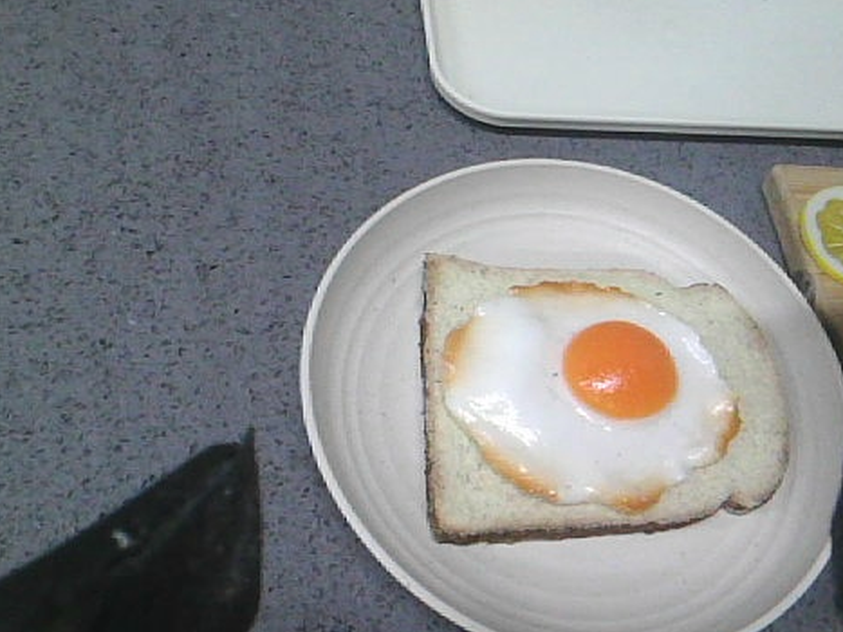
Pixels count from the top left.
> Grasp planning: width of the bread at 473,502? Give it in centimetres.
about 13.3 centimetres
